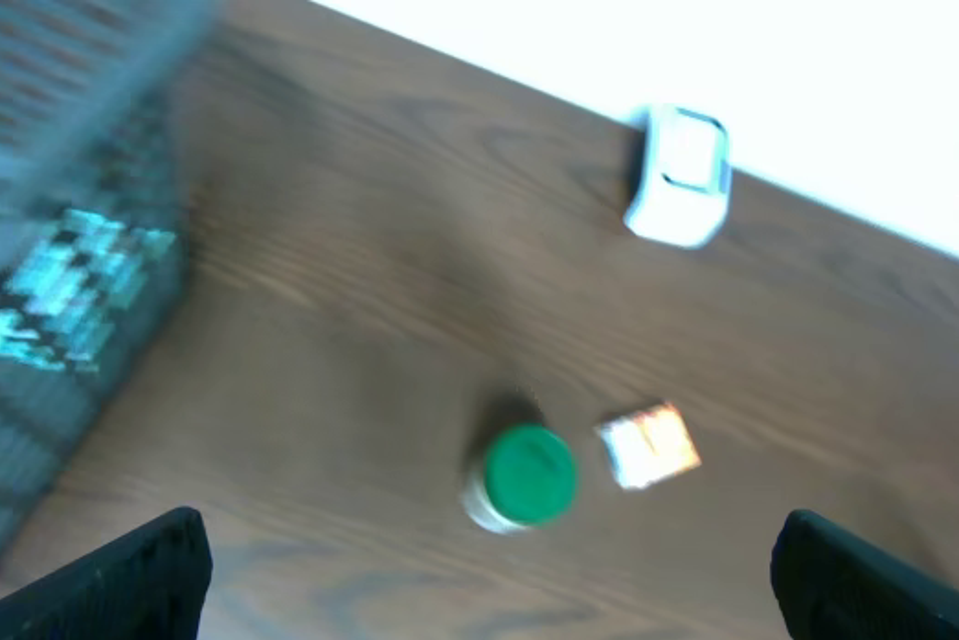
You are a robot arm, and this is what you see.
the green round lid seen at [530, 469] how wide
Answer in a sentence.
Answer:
The physical width of the green round lid seen at [530, 469] comes out to 6.7 centimetres.
